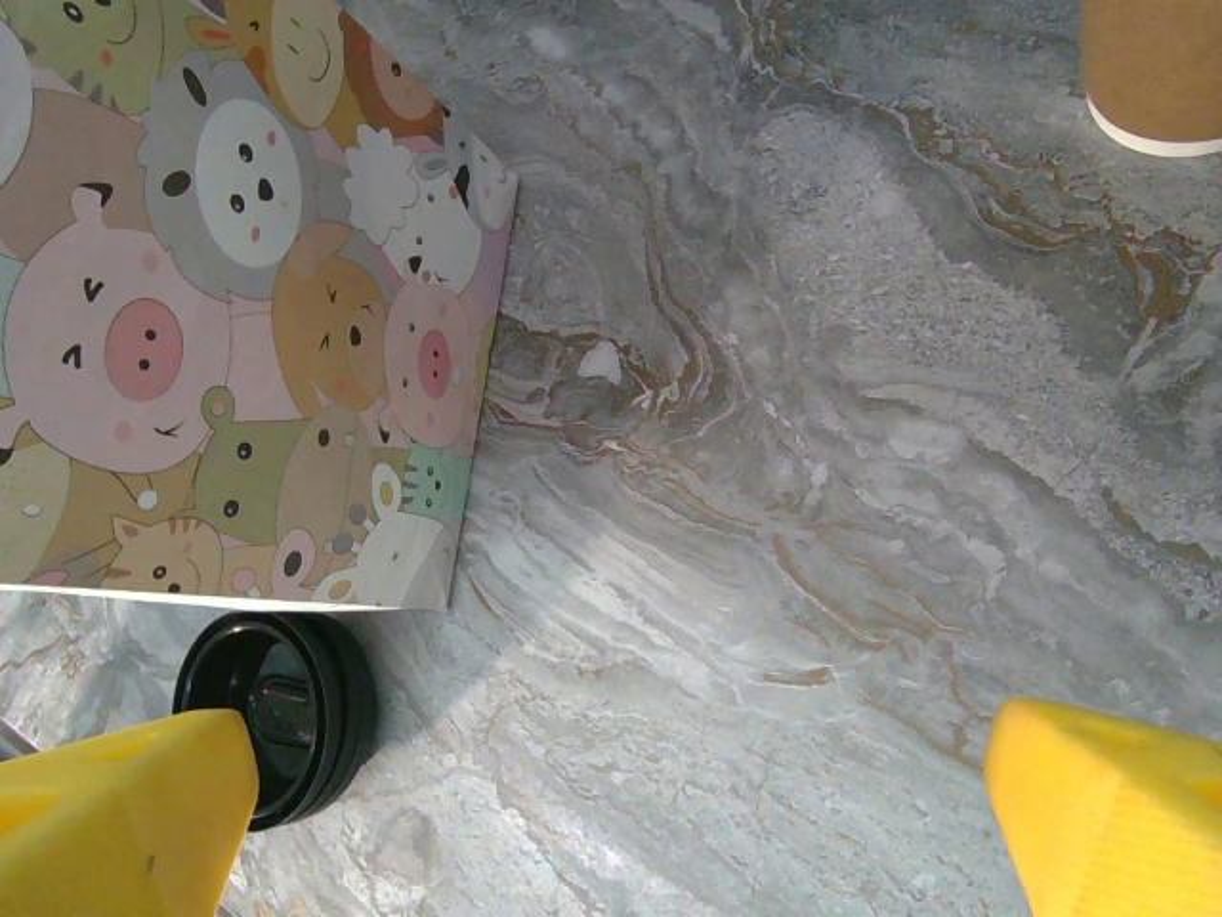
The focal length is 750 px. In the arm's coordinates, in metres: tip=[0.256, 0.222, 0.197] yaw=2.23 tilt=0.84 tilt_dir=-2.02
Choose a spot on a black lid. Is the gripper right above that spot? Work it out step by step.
Black lid: at (291, 673)
Going straight down, the gripper lands at: (861, 700)
Error right in the picture ≈ -0.236 m
Error up in the picture ≈ 0.012 m
Picture right, in the arm's axes = (cos(yaw), sin(yaw)) = (cos(2.23), sin(2.23)) = (-0.612, 0.790)
Picture up, in the arm's axes = (-sin(yaw), cos(yaw)) = (-0.790, -0.612)
Move = error right × picture right + error up × picture up = -0.236 × (-0.612, 0.790) + 0.012 × (-0.790, -0.612) = (0.135, -0.194) m
Goal = tip + move = (0.256, 0.222) + (0.135, -0.194) = (0.391, 0.028) m
Length of the move = √(0.135² + (-0.194)²) = 0.236 m
Lined up (within 0.02 m)? 0.236 ≥ 0.02, so no
